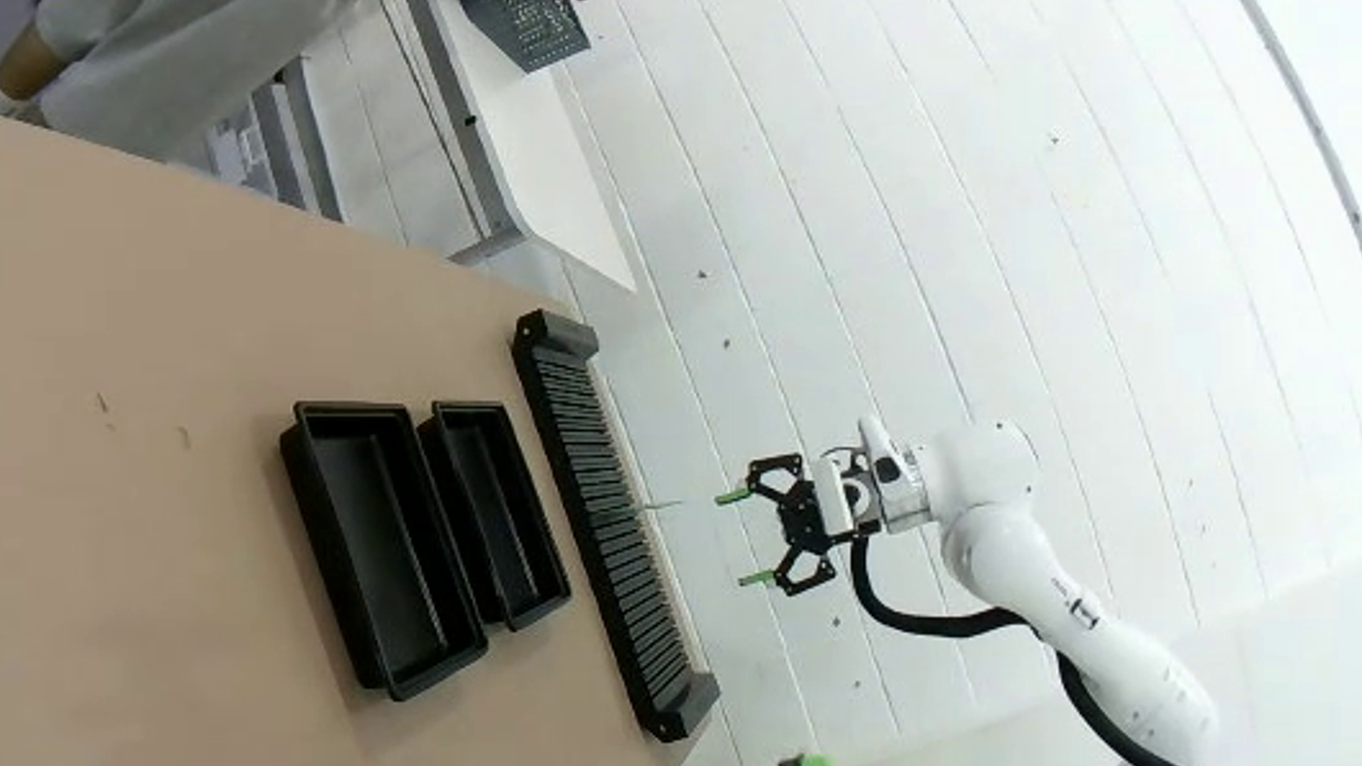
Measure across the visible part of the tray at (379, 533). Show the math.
True size ≈ 19.0 cm
Opposite edges: (333, 403), (431, 685)
Size in pixels = √((431 − 333)² + (685 − 403)²) = 299 px
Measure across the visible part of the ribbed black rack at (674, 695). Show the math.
True size ≈ 47.6 cm
Opposite edges: (541, 313), (687, 733)
Size in pixels = √((687 − 541)² + (733 − 313)²) = 445 px
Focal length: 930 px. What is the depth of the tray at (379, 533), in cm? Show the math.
Distance = focal length × true size ÷ size in pixels = 930 × 19.0 ÷ 299 = 59.1 cm
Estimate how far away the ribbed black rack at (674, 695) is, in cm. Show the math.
Distance = focal length × true size ÷ size in pixels = 930 × 47.6 ÷ 445 = 99.5 cm
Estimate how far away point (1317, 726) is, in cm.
156.4
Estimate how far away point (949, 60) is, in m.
1.891
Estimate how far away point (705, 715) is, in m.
1.021
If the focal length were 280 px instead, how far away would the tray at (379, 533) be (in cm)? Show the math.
Distance = focal length × true size ÷ size in pixels = 280 × 19.0 ÷ 299 = 17.8 cm
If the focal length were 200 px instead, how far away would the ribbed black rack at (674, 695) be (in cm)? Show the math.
Distance = focal length × true size ÷ size in pixels = 200 × 47.6 ÷ 445 = 21.4 cm
